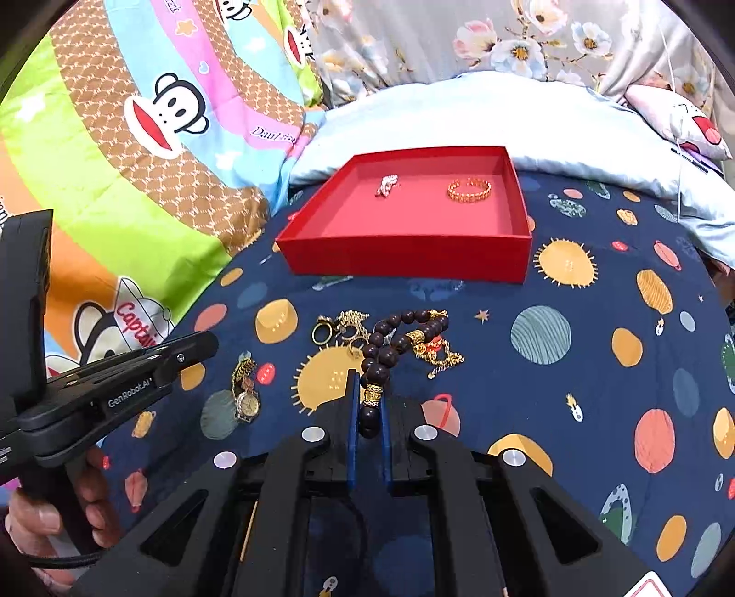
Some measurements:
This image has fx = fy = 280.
Say the depth of the navy planet-print sheet located at 597,367. Reply in plain English.

It's roughly 15.5 cm from the lens.

camera to the red tray located at 404,256 distance pls
Reply in plain English.

I'd estimate 24.1 cm.

Estimate the camera's range to the spot at 353,203. Reply in plain English.

39.3 cm from the camera.

camera to the spot at 547,192 distance pls
Reply in plain English.

Depth: 31.2 cm.

